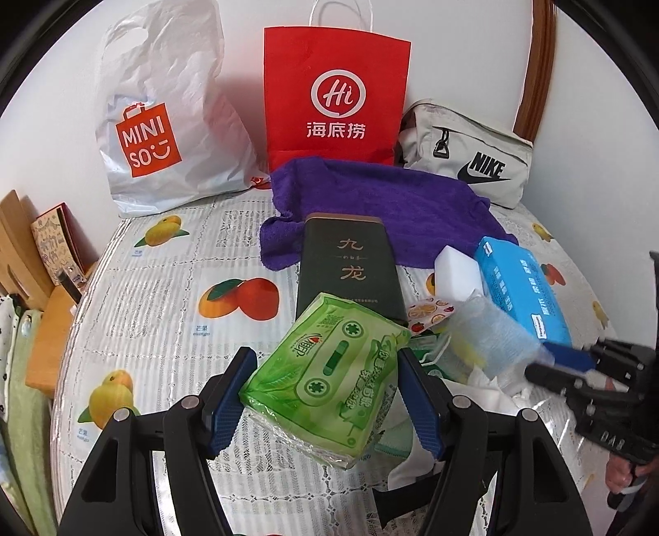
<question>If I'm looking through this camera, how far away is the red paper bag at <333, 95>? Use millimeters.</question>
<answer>The red paper bag at <333, 95> sits about 308 millimeters away.</answer>
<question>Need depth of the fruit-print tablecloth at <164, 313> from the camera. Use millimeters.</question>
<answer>The camera is 222 millimeters from the fruit-print tablecloth at <164, 313>.</answer>
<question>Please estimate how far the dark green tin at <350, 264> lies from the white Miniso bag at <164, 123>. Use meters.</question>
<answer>Looks like 0.282 meters.</answer>
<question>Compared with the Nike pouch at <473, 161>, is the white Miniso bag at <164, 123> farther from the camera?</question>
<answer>no</answer>
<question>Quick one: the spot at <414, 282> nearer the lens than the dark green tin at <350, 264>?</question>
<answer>no</answer>
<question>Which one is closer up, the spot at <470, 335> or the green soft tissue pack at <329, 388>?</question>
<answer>The nearer one is the green soft tissue pack at <329, 388>.</answer>
